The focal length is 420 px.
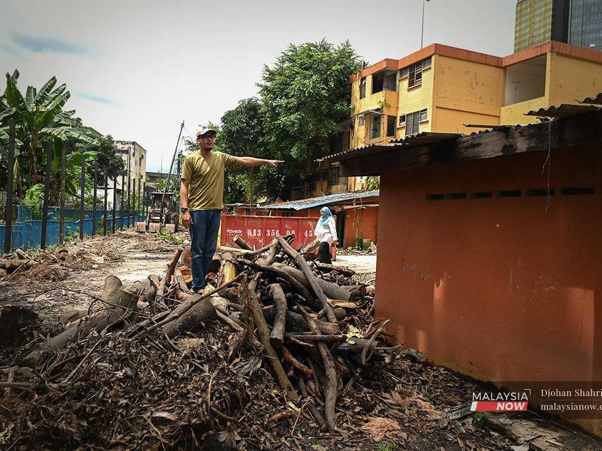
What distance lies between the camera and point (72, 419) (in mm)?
2899

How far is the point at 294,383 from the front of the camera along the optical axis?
4.26 meters

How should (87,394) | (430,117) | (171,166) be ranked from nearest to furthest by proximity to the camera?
(87,394) → (430,117) → (171,166)

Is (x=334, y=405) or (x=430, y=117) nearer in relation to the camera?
(x=334, y=405)

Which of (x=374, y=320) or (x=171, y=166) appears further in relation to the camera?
(x=171, y=166)

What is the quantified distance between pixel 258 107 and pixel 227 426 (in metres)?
32.8

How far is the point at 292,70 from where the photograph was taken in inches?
1262

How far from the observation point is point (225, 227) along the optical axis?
55.0ft

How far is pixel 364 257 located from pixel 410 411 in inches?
624

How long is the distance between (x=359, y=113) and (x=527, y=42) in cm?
1156

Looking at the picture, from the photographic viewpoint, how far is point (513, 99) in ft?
87.9

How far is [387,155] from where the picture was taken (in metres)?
5.50

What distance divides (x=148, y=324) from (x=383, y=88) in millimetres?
28907

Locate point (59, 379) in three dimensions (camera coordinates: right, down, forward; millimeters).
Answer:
(-1922, 1226, 3331)

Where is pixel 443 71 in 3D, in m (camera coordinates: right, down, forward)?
(8.38, -9.08, 25.21)

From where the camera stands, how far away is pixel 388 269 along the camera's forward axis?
6087 mm

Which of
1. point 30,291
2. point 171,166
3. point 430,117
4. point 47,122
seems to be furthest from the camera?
point 171,166

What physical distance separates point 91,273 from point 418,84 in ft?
74.7

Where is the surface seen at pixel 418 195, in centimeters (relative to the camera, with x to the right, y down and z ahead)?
(155, -39, 565)

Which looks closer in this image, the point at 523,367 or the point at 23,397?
the point at 23,397

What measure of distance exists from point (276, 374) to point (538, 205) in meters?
3.06

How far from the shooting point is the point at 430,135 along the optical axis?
4413mm

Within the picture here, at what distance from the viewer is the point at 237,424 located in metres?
3.47
